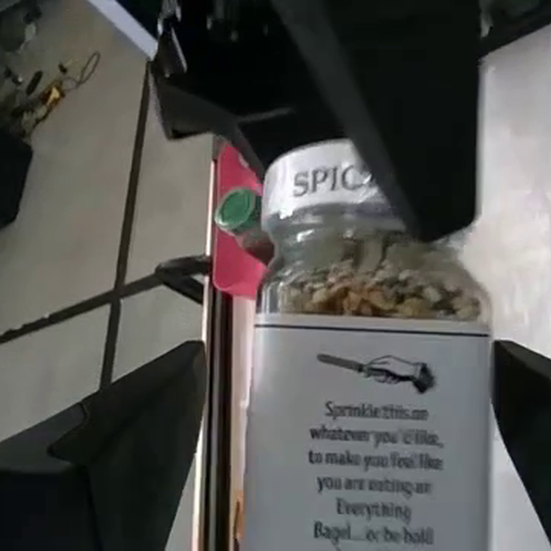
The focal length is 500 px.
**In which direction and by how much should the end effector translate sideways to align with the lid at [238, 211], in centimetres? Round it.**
7 centimetres to the left

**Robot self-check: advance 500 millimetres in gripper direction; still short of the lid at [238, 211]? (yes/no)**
no

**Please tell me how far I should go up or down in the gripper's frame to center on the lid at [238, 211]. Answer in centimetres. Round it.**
4 centimetres down

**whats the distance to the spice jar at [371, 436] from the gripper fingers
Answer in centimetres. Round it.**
about 3 centimetres

